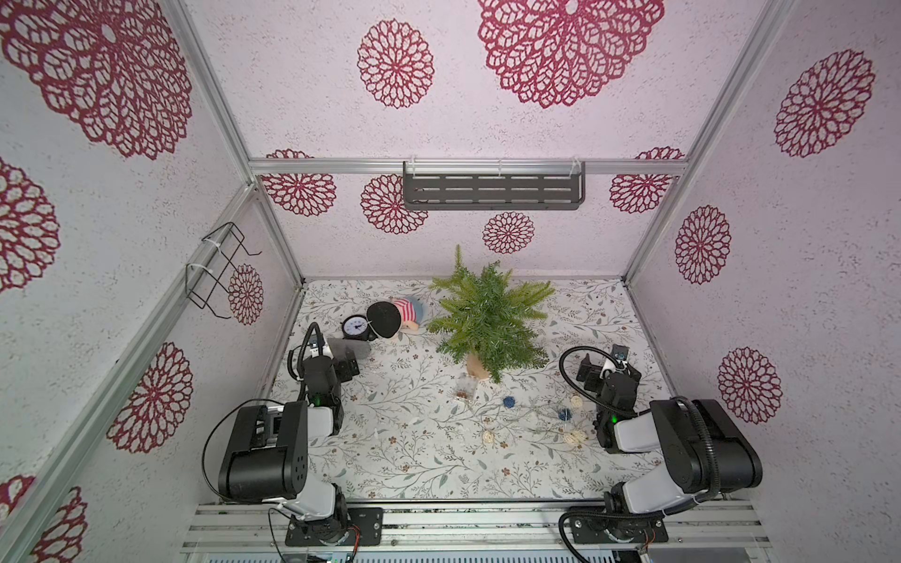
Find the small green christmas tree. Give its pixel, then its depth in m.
(490, 318), 0.758 m
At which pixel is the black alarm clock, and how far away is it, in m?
(354, 326), 1.077 m
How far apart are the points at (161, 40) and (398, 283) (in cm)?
79.7
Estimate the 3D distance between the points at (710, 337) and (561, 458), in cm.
50.5
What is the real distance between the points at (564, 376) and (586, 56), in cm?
71.0
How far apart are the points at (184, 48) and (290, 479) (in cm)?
88.4
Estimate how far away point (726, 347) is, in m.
0.86
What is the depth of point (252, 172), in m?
0.94
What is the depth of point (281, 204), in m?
1.05
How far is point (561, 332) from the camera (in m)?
1.10
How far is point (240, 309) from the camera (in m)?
0.94
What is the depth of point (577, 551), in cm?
71.6
